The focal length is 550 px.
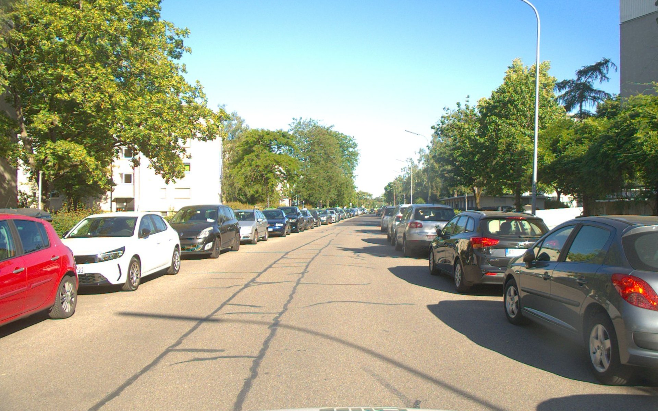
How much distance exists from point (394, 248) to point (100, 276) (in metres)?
13.5

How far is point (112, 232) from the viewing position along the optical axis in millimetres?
12017

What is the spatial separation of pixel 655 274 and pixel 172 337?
5.22 metres

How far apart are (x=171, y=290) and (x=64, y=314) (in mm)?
3260

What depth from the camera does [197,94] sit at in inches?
971

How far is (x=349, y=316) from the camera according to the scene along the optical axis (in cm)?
801

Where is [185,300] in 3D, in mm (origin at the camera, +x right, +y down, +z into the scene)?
(-2586, 1624, 9584)

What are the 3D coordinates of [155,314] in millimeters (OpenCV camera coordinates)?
(-2701, 1624, 8359)

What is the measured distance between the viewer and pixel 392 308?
868 cm

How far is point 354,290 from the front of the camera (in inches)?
412

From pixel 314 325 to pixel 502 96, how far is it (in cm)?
2220

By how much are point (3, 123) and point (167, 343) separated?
22.1 m

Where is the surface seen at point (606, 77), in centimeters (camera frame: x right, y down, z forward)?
(2112, -925, 4298)

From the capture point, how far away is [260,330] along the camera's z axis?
7.13 m

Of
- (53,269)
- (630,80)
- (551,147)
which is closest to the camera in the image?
(53,269)

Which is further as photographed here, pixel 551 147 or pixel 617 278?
pixel 551 147

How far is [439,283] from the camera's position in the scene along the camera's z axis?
11.6m

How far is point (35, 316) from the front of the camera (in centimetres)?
705

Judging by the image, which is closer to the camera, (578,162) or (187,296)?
(187,296)

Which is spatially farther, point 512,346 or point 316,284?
point 316,284

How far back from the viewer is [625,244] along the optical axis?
498 cm

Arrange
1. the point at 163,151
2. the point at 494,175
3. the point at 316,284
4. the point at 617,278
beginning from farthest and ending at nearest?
the point at 494,175
the point at 163,151
the point at 316,284
the point at 617,278

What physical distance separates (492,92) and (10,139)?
22.4 m
